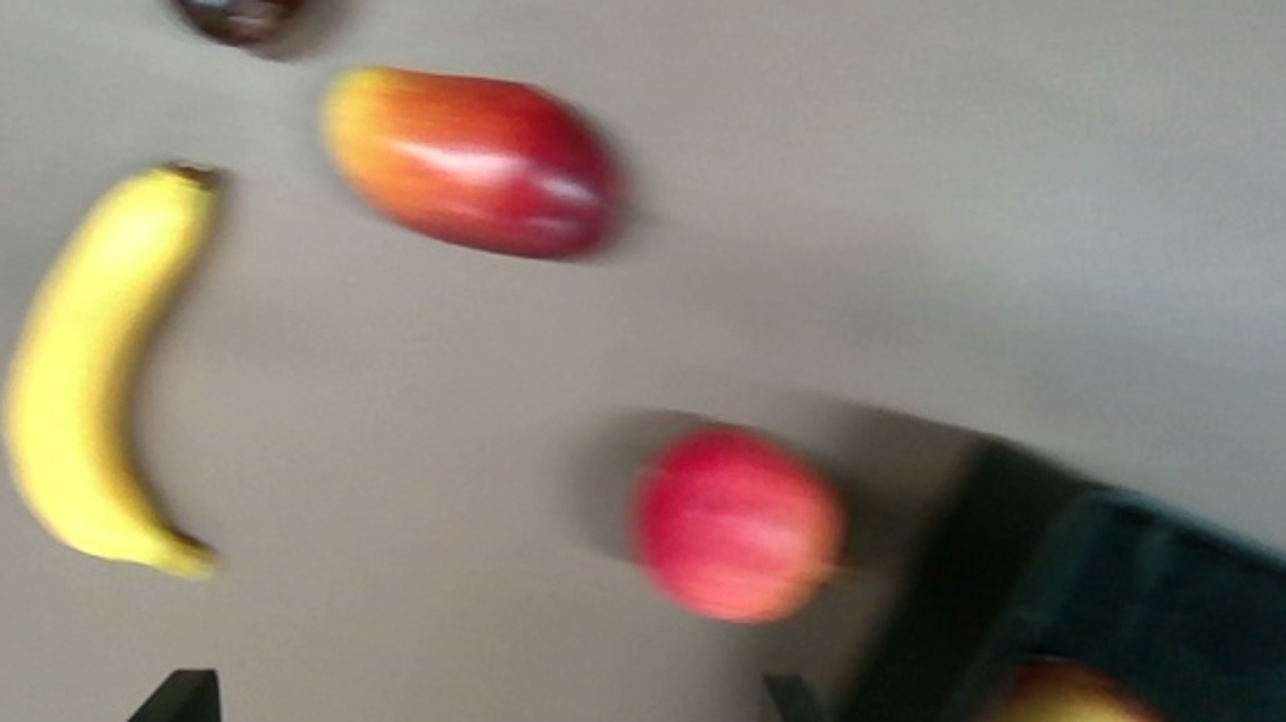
width of the mango in scene: 6.3 cm
Distance (the mango at [473, 161], the pinkish-red fruit at [739, 525]): 17.1 cm
true distance the banana at [95, 379] to the box at [962, 591]: 37.6 cm
the mango estimated length: 11.8 cm
